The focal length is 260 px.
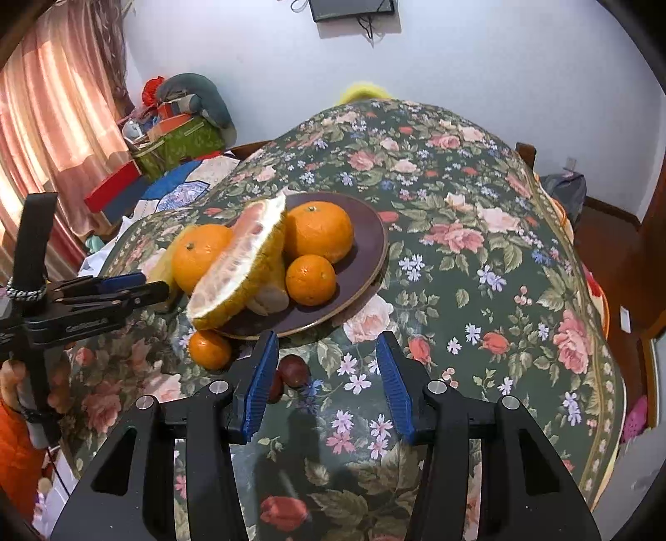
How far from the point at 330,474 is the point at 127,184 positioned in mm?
1241

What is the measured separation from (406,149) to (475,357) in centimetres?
36.6

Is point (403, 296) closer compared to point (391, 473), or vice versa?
point (391, 473)

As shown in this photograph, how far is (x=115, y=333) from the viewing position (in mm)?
211

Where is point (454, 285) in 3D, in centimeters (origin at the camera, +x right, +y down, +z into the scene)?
(10.4, 0.8, 19.0)

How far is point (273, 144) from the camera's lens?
0.579 metres

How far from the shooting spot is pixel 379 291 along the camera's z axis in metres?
0.194

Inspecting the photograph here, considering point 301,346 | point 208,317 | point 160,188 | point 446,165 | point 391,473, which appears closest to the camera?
point 391,473

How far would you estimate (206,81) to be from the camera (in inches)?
44.27

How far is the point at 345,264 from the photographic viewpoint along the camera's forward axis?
21.8 centimetres

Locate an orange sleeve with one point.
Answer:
(16, 449)

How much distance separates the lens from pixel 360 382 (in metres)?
0.152

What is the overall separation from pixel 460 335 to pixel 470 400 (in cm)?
10.6

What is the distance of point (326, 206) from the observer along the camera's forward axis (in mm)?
211

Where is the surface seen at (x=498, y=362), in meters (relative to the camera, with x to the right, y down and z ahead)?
(0.123, 0.062, 0.146)

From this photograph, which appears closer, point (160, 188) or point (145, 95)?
point (160, 188)

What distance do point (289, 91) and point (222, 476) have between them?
160.5cm

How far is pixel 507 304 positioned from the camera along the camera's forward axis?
173 millimetres
